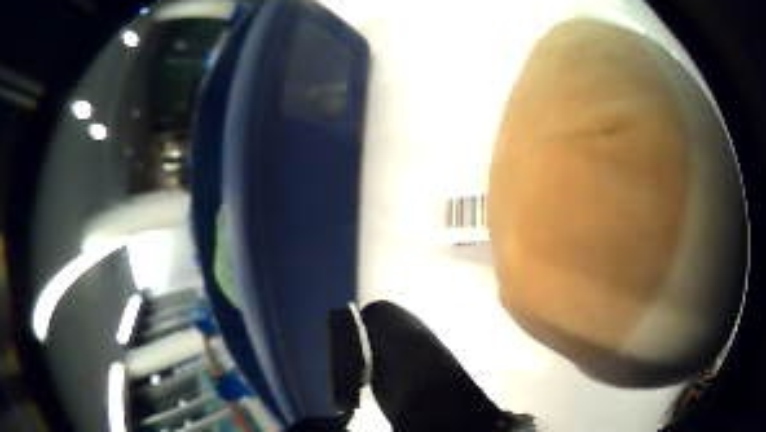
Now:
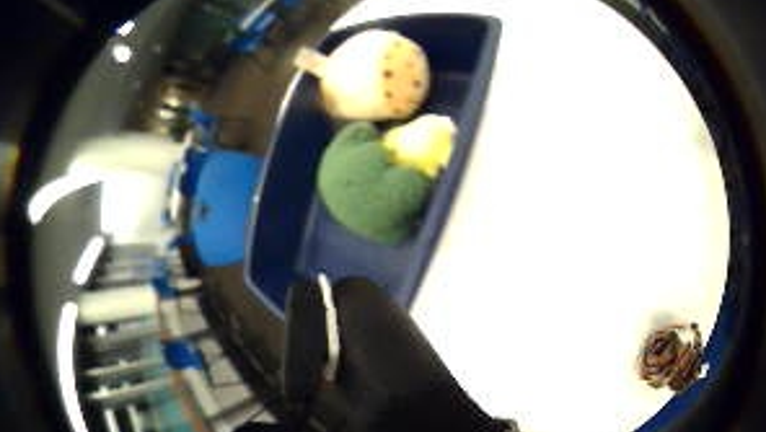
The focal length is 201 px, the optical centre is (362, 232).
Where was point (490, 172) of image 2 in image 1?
[420, 190]
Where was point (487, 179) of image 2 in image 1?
[418, 204]
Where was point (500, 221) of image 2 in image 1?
[450, 266]
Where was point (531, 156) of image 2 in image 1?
[487, 141]
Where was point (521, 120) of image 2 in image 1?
[455, 82]
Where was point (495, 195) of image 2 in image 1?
[435, 227]
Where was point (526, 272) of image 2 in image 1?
[504, 337]
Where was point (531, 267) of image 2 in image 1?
[511, 330]
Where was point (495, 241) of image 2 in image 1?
[447, 297]
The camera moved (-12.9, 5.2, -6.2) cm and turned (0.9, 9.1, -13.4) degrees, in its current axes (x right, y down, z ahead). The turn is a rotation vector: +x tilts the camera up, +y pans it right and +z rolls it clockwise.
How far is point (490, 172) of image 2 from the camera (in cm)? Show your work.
Same point in image 1: (420, 190)
Lens distortion: too large to triangulate
Depth by eye ≈ 21.2 cm
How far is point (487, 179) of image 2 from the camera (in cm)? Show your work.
Same point in image 1: (418, 204)
Lens distortion: too large to triangulate
Depth by eye ≈ 21.4 cm
